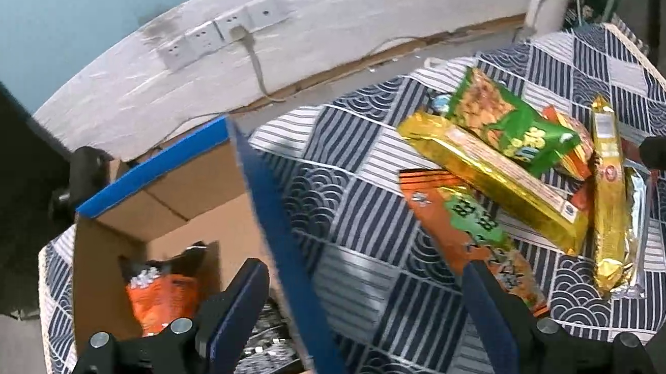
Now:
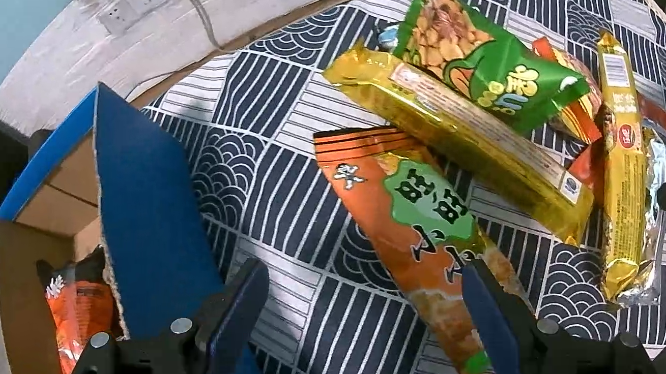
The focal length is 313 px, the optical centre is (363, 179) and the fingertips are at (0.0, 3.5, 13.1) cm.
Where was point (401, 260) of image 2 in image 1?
[458, 253]
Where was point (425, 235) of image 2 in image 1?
[473, 238]
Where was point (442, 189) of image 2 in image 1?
[481, 211]
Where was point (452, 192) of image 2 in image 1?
[487, 214]
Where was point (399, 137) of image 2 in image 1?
[450, 177]
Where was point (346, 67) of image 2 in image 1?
[412, 125]
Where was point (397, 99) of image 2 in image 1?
[450, 151]
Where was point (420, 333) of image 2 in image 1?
[464, 315]
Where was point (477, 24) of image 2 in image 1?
[505, 98]
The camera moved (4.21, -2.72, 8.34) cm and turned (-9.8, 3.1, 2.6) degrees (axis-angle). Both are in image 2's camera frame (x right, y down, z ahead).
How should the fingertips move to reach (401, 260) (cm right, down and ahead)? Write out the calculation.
Match in image 1: (458, 253)
Lens distortion: small
Corrected for the turn = (458, 253) rotated by (9.8, -3.1, -2.6) degrees = (440, 194)
Shift in y = 194 − 260 = -66 px
Pixels from centre = 194 − 179 = 15 px
Depth = (focal length × move down − pixels from centre × move ahead) / shift = (313 × (-2.72) − 15 × 8.34) / (-66) = (-851.36 − 125.1) / (-66) = -976.46 / (-66) = 14.8 cm
Right of the camera = (x − centre x) × depth / focal length = (401 − 363) × 14.8 / 313 = 1.8 cm
Down from the camera = (y − centre y) × depth / focal length = (260 − 179) × 14.8 / 313 = 3.8 cm
Offset = (right, down, depth) − fingertips = (1.8, 3.8, 14.8) − (0.0, 3.5, 13.1) = (1.8, 0.3, 1.7) cm
Between the fingers? no
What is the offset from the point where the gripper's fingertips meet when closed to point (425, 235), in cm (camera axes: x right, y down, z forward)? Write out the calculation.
Match in image 1: (473, 238)
Lens distortion: small
Corrected for the turn = (473, 238) rotated by (9.8, -3.1, -2.6) degrees = (454, 179)
Shift in y = 179 − 235 = -56 px
Pixels from centre = 179 − 179 = 0 px
Depth = (focal length × move down − pixels from centre × move ahead) / shift = (313 × (-2.72) − 0 × 8.34) / (-56) = (-851.36 − 0) / (-56) = -851.36 / (-56) = 15.2 cm
Right of the camera = (x − centre x) × depth / focal length = (425 − 363) × 15.2 / 313 = 3.0 cm
Down from the camera = (y − centre y) × depth / focal length = (235 − 179) × 15.2 / 313 = 2.7 cm
Offset = (right, down, depth) − fingertips = (3.0, 2.7, 15.2) − (0.0, 3.5, 13.1) = (3.0, -0.8, 2.1) cm
Between the fingers? no
